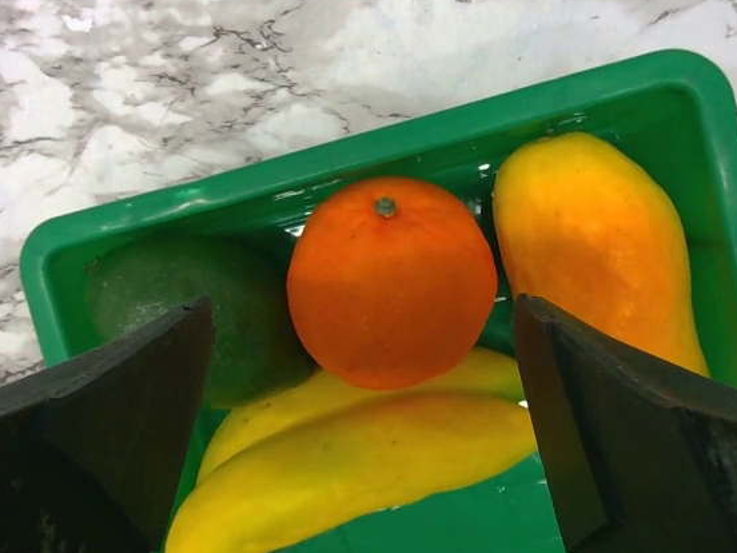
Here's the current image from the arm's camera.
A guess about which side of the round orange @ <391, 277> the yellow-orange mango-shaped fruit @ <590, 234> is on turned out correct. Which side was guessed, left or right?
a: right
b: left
a
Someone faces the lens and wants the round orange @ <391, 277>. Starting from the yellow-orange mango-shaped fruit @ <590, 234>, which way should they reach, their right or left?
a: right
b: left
a
